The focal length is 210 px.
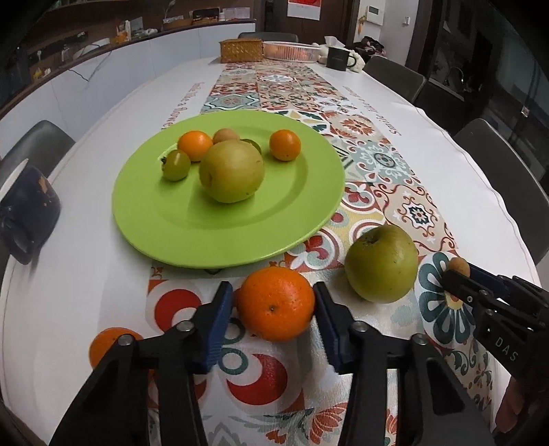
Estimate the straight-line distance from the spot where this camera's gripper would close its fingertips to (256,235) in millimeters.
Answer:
36

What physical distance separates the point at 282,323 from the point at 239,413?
0.07 metres

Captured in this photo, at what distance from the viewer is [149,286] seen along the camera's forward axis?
129 mm

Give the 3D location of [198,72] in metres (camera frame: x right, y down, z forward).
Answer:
(-0.236, -0.511, 0.498)

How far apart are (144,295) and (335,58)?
0.91m

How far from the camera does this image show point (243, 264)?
0.12 metres

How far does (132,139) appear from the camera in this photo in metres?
0.25

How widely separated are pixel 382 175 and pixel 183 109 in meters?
0.34

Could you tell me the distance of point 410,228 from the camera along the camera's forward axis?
0.563 feet

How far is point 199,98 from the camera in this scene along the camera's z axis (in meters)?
0.33

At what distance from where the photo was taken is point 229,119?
0.774 ft

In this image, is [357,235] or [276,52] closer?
[357,235]

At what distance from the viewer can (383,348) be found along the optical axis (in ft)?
0.20

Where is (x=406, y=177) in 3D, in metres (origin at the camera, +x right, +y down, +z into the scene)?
(0.167, -0.070, 0.218)

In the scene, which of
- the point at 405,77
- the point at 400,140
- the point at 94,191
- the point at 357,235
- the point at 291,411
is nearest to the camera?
the point at 291,411

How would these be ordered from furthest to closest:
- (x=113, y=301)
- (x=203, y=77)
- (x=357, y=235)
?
(x=203, y=77), (x=357, y=235), (x=113, y=301)

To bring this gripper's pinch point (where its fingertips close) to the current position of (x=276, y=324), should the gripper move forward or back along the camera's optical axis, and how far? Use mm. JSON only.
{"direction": "back", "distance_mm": 36}

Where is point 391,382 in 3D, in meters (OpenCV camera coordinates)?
(0.079, 0.099, 0.097)

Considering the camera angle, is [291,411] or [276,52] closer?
[291,411]

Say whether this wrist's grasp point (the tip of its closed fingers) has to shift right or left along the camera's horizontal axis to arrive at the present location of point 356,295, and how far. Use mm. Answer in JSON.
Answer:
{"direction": "right", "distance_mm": 59}

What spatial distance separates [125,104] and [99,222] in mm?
435

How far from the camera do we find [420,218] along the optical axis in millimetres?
180

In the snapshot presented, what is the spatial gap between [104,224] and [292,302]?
0.615ft

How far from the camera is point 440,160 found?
0.27 m

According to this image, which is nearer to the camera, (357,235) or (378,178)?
(357,235)

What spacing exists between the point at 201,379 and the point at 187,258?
76 millimetres

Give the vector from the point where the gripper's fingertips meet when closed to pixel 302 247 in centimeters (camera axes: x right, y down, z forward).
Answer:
(2.2, -2.4, 2.4)
